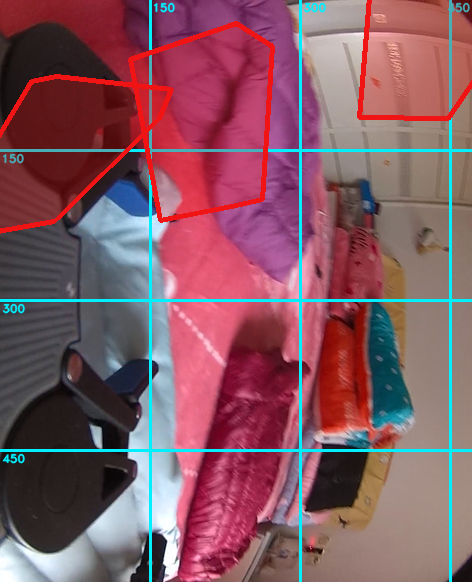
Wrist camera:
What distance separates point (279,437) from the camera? 45.6 cm.
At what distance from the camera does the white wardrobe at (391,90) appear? 131.5 cm.
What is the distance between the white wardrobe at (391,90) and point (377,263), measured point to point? 142.7 cm.
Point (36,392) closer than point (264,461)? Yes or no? Yes.
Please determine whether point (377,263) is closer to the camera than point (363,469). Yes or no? No.
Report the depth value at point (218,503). 32.4 cm.
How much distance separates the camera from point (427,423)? 114.5 cm.
